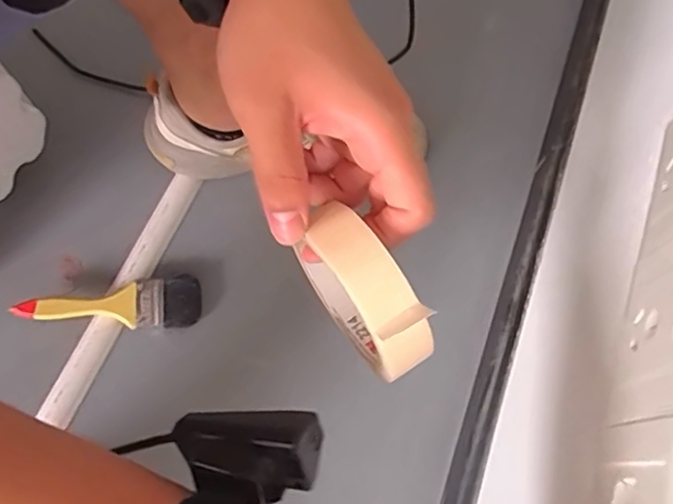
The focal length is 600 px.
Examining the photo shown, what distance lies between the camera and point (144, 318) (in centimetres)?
59.3

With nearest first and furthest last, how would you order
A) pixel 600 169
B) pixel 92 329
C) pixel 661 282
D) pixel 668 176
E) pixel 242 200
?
pixel 661 282 → pixel 668 176 → pixel 600 169 → pixel 92 329 → pixel 242 200

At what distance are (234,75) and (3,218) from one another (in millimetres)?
472

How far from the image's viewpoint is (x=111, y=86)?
702mm

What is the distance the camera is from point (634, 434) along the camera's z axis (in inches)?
9.66

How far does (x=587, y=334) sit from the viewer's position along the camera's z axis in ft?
1.203

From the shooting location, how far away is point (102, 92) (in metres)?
0.698

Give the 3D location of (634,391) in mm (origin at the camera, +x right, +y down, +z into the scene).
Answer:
(128, 60, 259)

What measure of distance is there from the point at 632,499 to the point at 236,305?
46.1 centimetres

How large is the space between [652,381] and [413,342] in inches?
3.98

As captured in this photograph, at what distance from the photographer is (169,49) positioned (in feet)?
1.497

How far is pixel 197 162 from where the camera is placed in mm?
630

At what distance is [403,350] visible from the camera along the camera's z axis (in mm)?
287

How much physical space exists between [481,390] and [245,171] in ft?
1.069

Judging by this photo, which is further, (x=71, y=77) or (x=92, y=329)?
(x=71, y=77)

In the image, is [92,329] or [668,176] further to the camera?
[92,329]

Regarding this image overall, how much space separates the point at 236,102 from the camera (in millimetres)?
266

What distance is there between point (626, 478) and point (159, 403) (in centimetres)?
47.3

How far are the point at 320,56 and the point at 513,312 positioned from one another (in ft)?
1.220

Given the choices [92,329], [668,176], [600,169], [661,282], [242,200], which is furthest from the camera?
[242,200]

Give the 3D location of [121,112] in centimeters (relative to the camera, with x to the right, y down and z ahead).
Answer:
(-25.0, -16.2, 70.0)

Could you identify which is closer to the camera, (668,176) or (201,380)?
(668,176)

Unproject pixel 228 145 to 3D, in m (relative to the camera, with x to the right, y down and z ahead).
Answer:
(-0.104, -0.102, 0.581)
